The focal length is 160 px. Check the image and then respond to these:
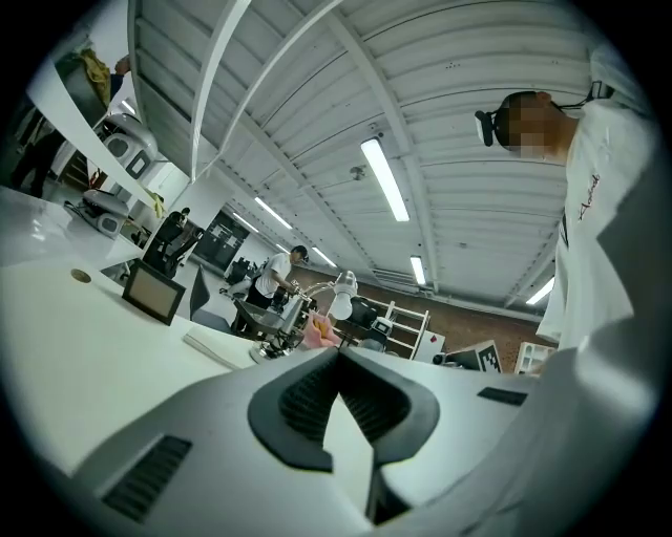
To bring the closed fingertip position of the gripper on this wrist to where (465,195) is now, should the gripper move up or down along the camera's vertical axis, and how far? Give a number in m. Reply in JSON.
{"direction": "up", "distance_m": 0.940}

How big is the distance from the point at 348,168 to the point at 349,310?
2354mm

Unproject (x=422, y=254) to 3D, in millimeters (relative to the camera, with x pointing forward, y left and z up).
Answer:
(3117, -1885, 220)

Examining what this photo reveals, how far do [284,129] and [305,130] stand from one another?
0.373 metres

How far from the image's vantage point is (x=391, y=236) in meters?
3.127

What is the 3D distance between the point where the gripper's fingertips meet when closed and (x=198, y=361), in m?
0.365

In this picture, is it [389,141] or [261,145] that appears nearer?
[389,141]

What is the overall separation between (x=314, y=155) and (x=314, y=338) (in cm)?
313.7

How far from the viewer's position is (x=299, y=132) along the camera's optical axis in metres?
1.837

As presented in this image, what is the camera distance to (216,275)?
4.638 metres

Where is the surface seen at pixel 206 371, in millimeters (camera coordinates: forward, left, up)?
(233, 261, -220)

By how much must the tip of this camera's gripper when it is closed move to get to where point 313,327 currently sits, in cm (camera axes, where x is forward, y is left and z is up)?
(283.7, 41.2, -118.1)

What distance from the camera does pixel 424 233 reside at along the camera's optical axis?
229.4 cm

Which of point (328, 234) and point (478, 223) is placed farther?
point (328, 234)

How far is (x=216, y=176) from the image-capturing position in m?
3.535

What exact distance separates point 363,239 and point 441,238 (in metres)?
1.740

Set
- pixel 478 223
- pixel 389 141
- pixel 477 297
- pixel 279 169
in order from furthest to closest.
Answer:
pixel 477 297
pixel 279 169
pixel 478 223
pixel 389 141

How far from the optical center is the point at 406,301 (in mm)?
4457

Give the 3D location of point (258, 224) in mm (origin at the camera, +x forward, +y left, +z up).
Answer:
(4812, 2458, 1300)

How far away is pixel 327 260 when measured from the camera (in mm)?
4993

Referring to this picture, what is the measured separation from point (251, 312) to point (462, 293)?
4881 millimetres

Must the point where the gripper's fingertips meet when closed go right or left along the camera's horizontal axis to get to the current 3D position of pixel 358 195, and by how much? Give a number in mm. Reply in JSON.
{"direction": "right", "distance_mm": 406}

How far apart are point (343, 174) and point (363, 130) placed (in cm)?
79.9

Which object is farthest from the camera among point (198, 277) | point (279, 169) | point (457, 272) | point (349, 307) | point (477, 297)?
point (477, 297)

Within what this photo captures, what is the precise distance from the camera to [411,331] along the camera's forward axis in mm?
3810

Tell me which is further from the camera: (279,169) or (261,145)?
(279,169)

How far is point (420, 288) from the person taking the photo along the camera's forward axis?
13.642 ft
